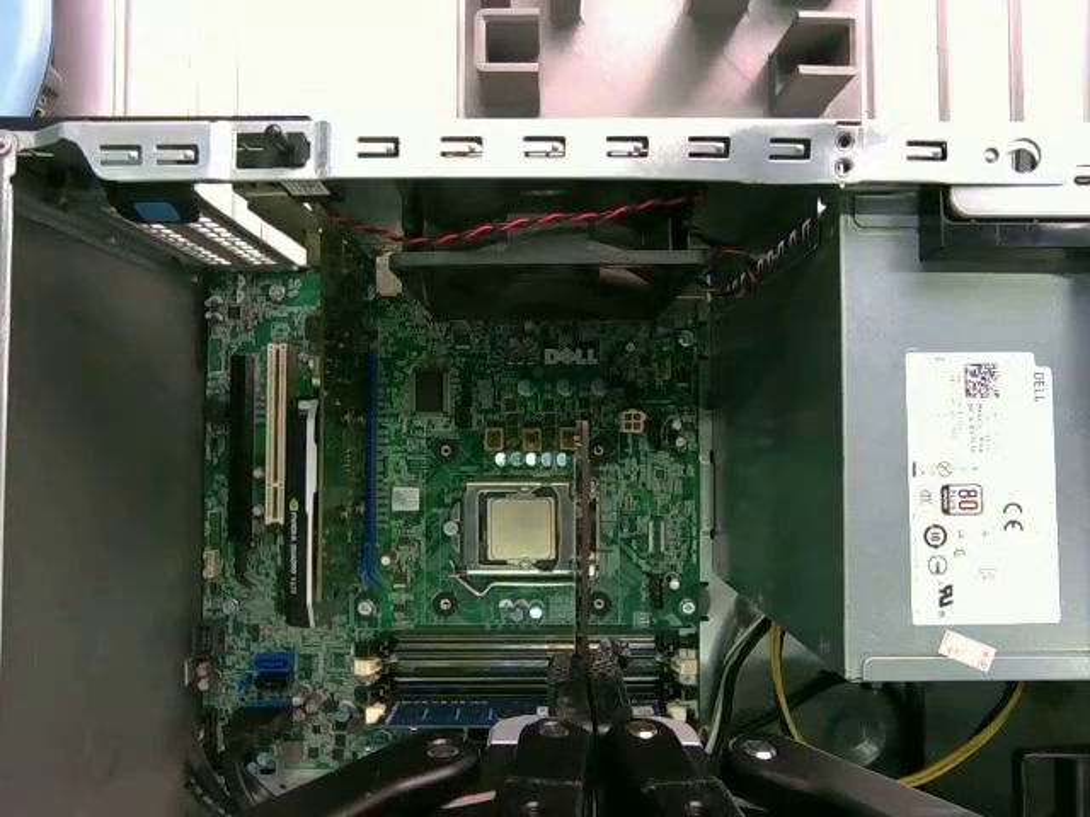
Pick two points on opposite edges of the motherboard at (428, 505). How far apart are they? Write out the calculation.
Actual size ≈ 24.2 cm
Edge pixels: (204, 497), (696, 515)
Size in the image = √((696 − 204)² + (515 − 497)²) = 492 px
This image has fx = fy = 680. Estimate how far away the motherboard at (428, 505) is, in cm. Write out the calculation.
Depth = focal length × actual size ÷ size in the image = 680 × 24.2 ÷ 492 = 33.4 cm
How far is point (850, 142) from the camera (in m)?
0.18
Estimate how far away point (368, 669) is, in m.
0.31
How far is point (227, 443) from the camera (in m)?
0.33
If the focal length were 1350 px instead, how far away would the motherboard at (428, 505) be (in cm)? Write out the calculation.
Depth = focal length × actual size ÷ size in the image = 1350 × 24.2 ÷ 492 = 66.4 cm
